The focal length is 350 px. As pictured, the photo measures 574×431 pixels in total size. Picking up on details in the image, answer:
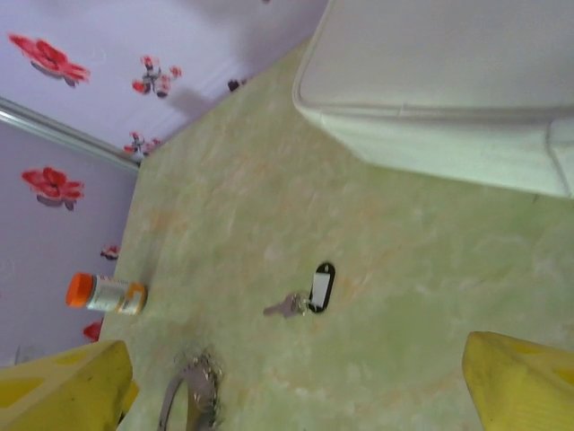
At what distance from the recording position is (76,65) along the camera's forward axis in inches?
23.74

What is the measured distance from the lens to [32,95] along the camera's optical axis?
0.686 meters

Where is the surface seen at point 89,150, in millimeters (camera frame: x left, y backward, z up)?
(467, -809, 153)

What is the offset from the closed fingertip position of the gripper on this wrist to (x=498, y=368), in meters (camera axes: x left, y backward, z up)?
(-0.046, 0.014, 0.001)

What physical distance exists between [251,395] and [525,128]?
12.96 inches

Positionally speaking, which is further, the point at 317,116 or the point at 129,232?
the point at 129,232

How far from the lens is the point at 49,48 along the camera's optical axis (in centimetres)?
57.3

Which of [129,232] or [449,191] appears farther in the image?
[129,232]

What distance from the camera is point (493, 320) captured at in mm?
227

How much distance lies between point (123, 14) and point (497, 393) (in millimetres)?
614

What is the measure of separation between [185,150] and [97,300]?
0.301m

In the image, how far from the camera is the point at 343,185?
35.5 cm

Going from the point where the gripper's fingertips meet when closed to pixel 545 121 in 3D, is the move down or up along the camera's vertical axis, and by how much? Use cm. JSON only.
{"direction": "up", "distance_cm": 8.0}

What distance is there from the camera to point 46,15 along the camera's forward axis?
51.4cm

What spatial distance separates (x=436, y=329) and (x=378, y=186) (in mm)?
134

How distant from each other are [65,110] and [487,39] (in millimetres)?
799

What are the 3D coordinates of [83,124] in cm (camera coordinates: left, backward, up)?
(45.5, -76.6, 20.3)

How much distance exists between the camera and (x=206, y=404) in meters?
0.393

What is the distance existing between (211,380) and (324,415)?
0.541ft

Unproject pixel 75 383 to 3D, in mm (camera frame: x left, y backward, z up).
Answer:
(45, -73, -35)

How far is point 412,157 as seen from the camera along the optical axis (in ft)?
0.864

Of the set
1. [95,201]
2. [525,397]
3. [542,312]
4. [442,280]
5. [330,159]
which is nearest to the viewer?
[525,397]

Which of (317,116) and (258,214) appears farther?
(258,214)

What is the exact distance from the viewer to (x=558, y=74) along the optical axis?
0.527ft

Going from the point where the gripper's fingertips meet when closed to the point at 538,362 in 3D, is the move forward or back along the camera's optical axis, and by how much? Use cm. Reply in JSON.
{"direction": "back", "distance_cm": 2.1}

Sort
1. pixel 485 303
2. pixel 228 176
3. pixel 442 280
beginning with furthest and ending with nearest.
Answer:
1. pixel 228 176
2. pixel 442 280
3. pixel 485 303

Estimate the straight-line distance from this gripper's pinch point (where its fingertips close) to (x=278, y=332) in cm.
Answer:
27.5
